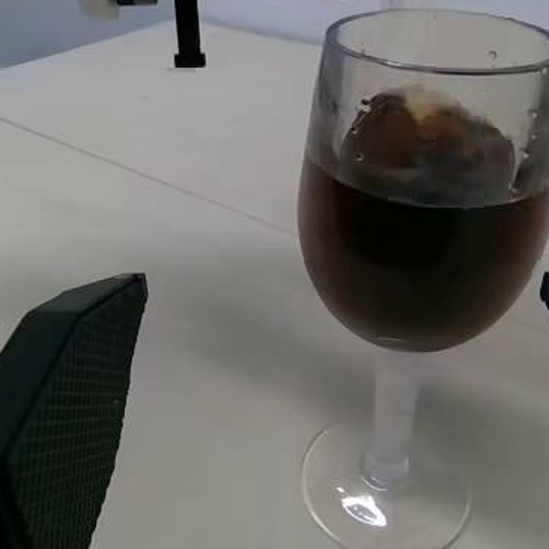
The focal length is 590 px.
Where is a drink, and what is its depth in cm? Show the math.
Pixel: (417, 277)
Edge pixels: (301, 247), (528, 275)
Apparent span = √((528 - 301)² + (275 - 247)²) = 229 px
Real span ≈ 6.7 cm
Distance = focal length · real span / apparent span = 590 · 6.7 / 229 = 17.3 cm
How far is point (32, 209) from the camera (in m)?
0.42
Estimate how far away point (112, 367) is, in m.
0.09
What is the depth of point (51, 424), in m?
0.07
